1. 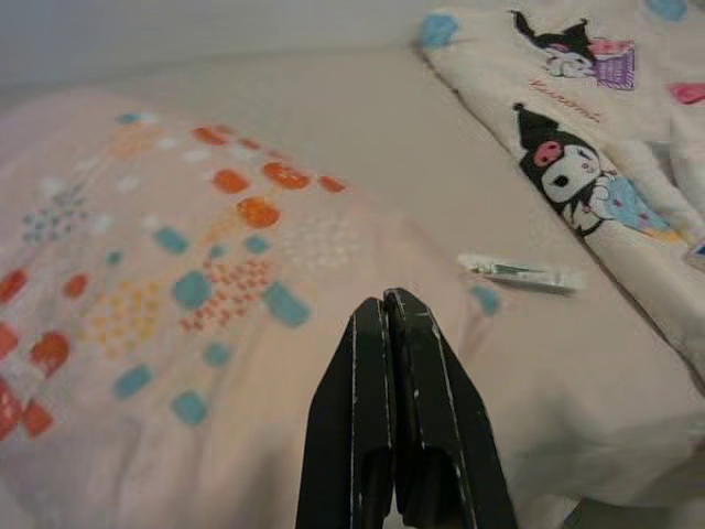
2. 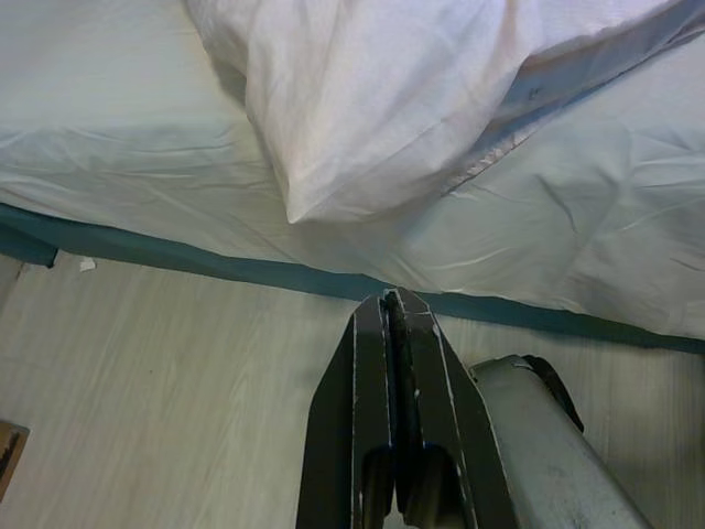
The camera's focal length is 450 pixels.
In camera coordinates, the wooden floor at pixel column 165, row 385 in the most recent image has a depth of 75.1 centimeters.
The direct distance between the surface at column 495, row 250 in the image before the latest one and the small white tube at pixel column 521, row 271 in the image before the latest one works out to 4.4 centimeters.
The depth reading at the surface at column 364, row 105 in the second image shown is 20.2 centimeters.
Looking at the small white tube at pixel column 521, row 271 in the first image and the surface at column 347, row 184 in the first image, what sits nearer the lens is the surface at column 347, row 184 in the first image.
